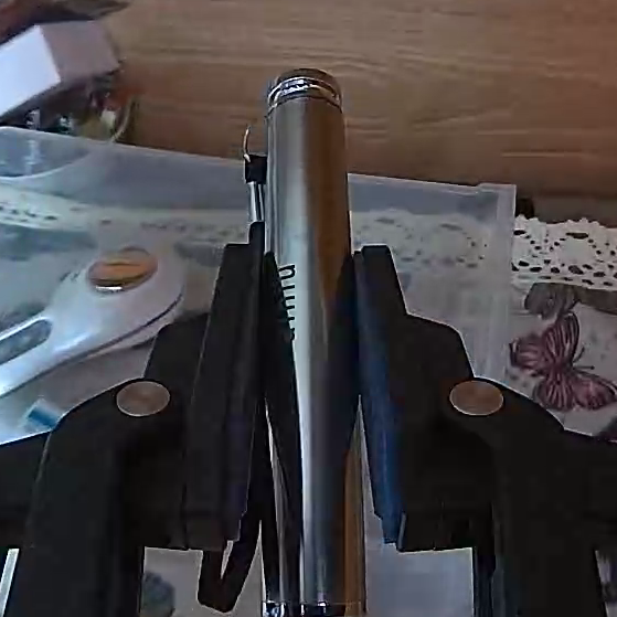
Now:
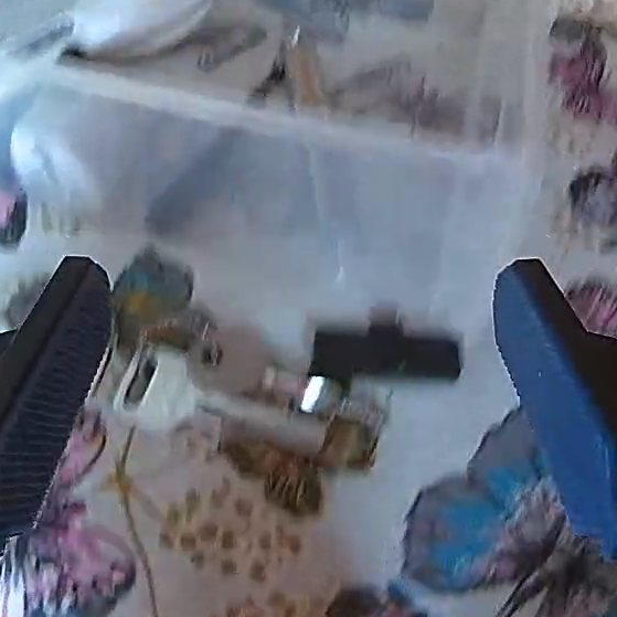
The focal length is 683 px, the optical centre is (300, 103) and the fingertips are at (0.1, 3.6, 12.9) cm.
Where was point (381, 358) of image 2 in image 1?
out of view
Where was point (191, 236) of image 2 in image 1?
[174, 555]
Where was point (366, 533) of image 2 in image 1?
out of view
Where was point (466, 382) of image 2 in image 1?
out of view
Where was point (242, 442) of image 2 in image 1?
out of view
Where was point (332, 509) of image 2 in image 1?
out of view
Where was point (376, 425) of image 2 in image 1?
out of view
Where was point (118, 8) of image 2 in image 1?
[90, 313]
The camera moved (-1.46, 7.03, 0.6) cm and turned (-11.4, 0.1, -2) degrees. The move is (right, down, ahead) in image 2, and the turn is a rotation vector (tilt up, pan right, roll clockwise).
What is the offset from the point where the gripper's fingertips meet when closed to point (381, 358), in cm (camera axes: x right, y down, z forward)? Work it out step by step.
Same point in image 1: out of view, so can't triangulate
Depth ≈ 18.9 cm
Right of the camera ≈ 2.4 cm
Down from the camera ≈ 7.5 cm
Offset = (right, down, depth) - fingertips = (2.4, 7.5, 18.9) - (0.1, 3.6, 12.9) = (2.3, 3.9, 6.0) cm
Is that point where the fingertips would close? no
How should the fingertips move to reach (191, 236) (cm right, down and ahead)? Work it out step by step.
Same point in image 1: (174, 555)
Lens distortion: too large to triangulate
Depth ≈ 21.6 cm
Right of the camera = (x - centre x) × depth / focal length = (191 - 300) × 21.6 / 683 = -3.4 cm
Down from the camera = (y - centre y) × depth / focal length = (236 - 103) × 21.6 / 683 = 4.2 cm
Offset = (right, down, depth) - fingertips = (-3.4, 4.2, 21.6) - (0.1, 3.6, 12.9) = (-3.5, 0.6, 8.7) cm
Is that point where the fingertips would close? no
